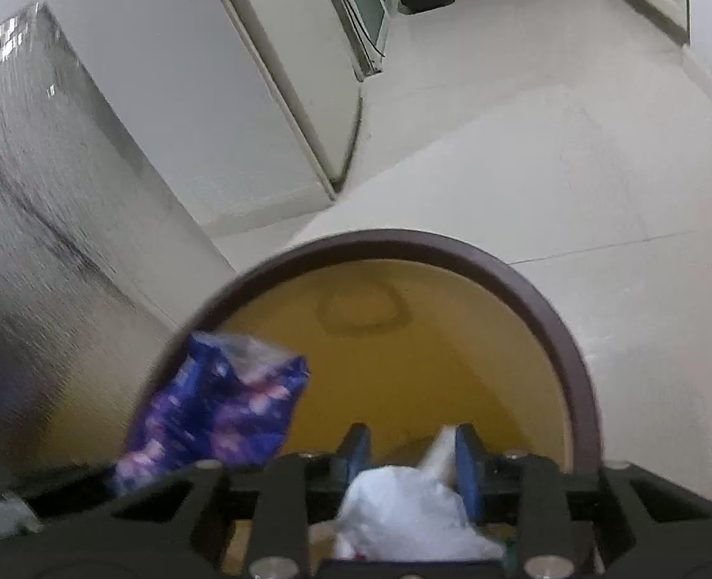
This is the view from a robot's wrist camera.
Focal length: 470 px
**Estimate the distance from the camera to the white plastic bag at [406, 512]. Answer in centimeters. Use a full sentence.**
In camera coordinates, the white plastic bag at [406, 512] has a depth of 9.2 cm.

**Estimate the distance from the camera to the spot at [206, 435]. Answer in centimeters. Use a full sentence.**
In camera coordinates, the spot at [206, 435] has a depth of 20.0 cm.

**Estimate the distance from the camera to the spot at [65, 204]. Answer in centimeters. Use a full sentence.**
In camera coordinates, the spot at [65, 204] has a depth of 31.8 cm.

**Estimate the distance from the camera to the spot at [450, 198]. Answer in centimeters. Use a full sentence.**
In camera coordinates, the spot at [450, 198] has a depth of 104.0 cm.

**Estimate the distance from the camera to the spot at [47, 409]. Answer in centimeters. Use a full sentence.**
In camera coordinates, the spot at [47, 409] has a depth of 27.5 cm.

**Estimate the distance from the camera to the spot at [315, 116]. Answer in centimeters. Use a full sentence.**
In camera coordinates, the spot at [315, 116] has a depth of 109.1 cm.

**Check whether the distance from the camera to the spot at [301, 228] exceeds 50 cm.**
yes

